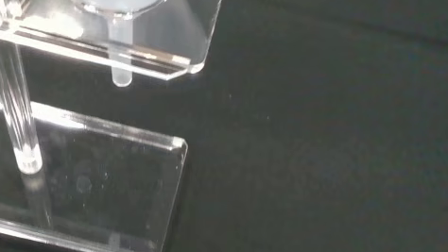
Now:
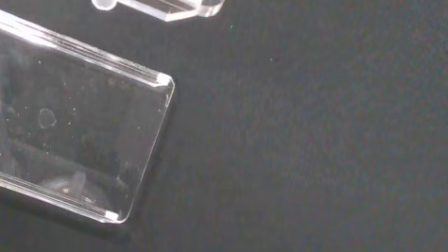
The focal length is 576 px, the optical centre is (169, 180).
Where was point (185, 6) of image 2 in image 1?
[179, 67]
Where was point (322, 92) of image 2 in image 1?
[315, 138]
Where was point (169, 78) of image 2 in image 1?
[182, 141]
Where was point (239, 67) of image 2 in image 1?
[240, 126]
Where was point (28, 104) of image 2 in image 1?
[67, 174]
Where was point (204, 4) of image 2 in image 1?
[192, 63]
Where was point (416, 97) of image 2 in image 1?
[398, 134]
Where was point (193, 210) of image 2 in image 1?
[214, 248]
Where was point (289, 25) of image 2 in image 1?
[279, 87]
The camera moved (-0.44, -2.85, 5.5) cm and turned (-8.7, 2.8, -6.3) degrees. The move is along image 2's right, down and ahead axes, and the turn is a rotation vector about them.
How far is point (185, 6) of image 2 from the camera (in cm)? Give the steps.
In image 1: (179, 67)
Lens distortion: small
Without the rotation = (179, 67) rotated by (8.7, -2.8, 6.3) degrees = (168, -27)
Shift in y = -27 − 6 = -33 px
Pixels from centre = -27 − 180 = -207 px
Depth = (focal length × move down − pixels from centre × move ahead) ÷ shift = (576 × (-2.85) − (-207) × 5.5) ÷ (-33) = (-1641.6 − (-1138.5)) ÷ (-33) = -503.1 ÷ (-33) = 15.2 cm
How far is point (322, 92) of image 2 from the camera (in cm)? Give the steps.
In image 1: (315, 138)
Lens distortion: small
Without the rotation = (315, 138) rotated by (8.7, -2.8, 6.3) degrees = (297, 65)
Shift in y = 65 − 92 = -27 px
Pixels from centre = 65 − 180 = -115 px
Depth = (focal length × move down − pixels from centre × move ahead) ÷ shift = (576 × (-2.85) − (-115) × 5.5) ÷ (-27) = (-1641.6 − (-632.5)) ÷ (-27) = -1009.1 ÷ (-27) = 37.4 cm
